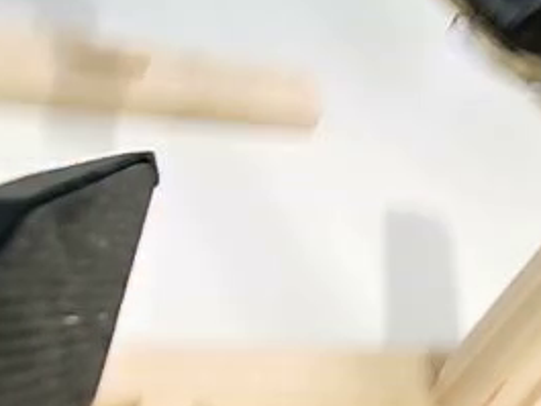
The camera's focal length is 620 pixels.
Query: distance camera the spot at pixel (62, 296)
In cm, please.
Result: 8.0
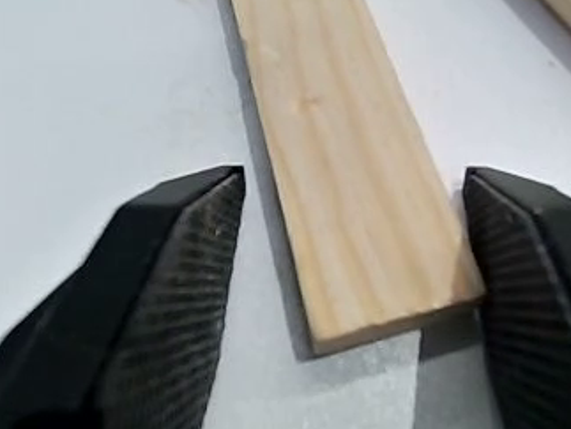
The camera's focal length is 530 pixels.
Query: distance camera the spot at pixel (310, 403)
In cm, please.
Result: 8.8
